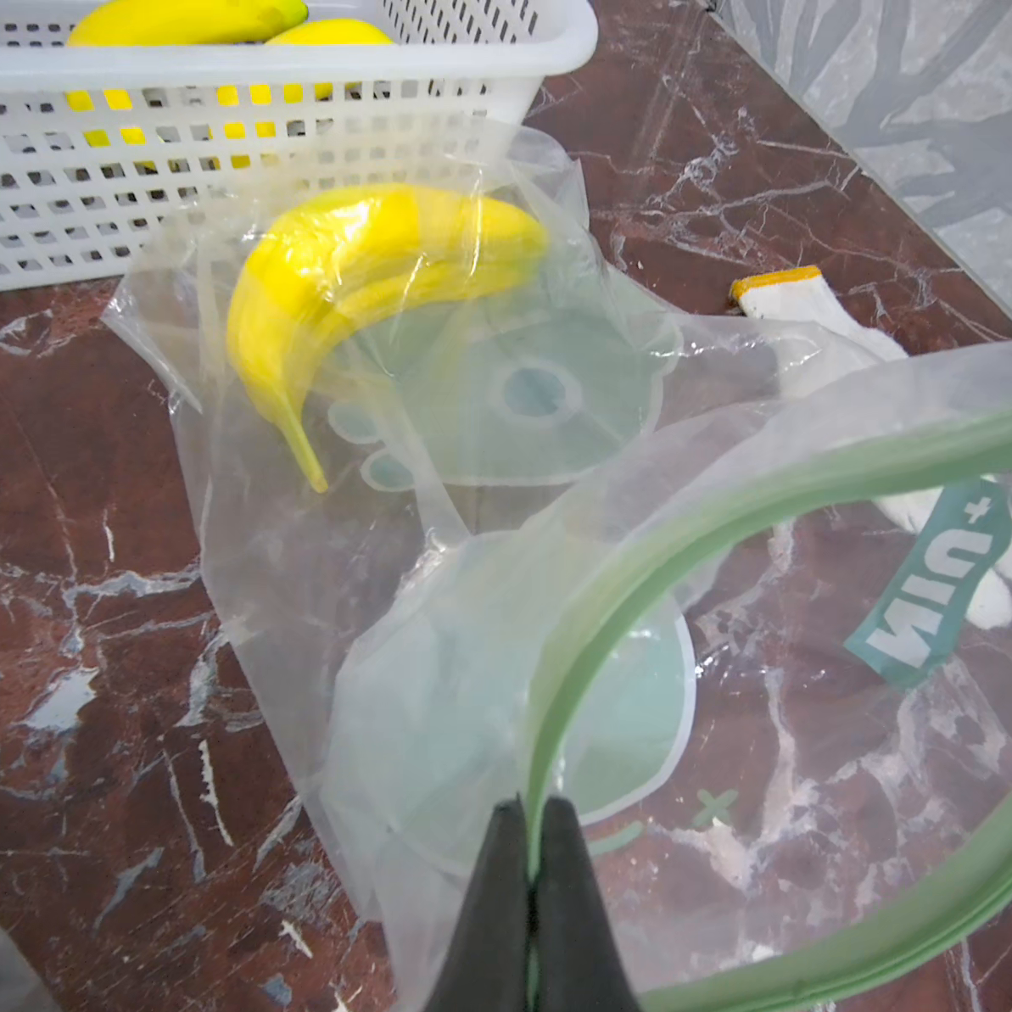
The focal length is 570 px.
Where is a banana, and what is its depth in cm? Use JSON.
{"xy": [360, 265], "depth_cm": 22.7}
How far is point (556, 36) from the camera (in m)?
0.240
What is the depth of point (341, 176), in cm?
23.9
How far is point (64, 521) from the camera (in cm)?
20.7
